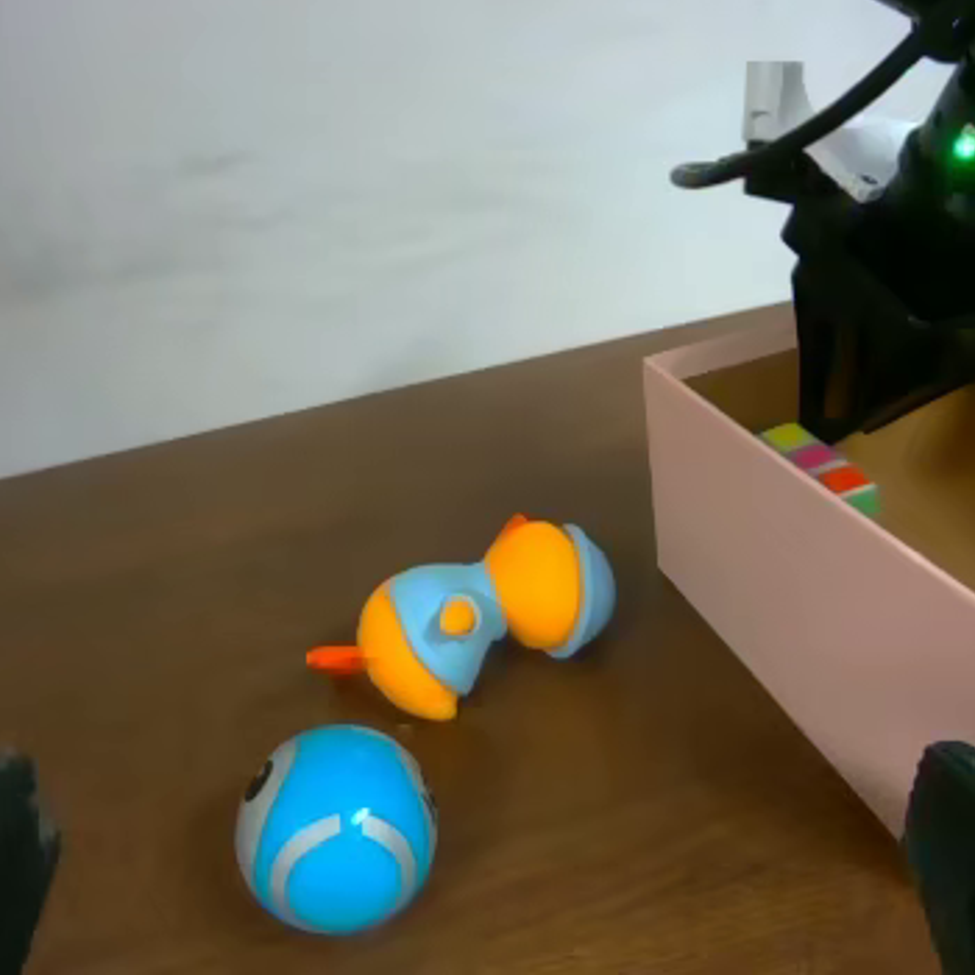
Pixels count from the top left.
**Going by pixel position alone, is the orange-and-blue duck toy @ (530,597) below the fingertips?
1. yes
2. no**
2.

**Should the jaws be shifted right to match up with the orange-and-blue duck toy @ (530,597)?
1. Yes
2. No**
1.

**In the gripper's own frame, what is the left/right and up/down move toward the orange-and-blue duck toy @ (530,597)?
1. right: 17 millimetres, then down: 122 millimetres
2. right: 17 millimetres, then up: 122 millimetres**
1.

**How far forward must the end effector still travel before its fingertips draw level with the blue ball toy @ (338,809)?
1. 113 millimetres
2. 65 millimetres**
1.

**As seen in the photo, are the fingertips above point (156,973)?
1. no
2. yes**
2.

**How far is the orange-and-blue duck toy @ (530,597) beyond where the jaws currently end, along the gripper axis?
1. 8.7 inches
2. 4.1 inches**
1.

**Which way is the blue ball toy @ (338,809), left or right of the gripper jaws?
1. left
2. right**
1.

